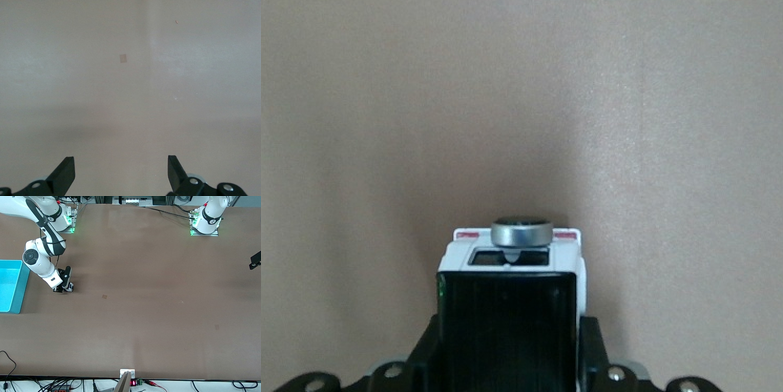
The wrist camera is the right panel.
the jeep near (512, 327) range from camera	5.0 in
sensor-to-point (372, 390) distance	4.3 in
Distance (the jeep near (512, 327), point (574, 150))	3.0 in
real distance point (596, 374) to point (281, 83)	6.5 in
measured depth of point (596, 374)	4.6 in
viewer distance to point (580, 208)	6.7 in
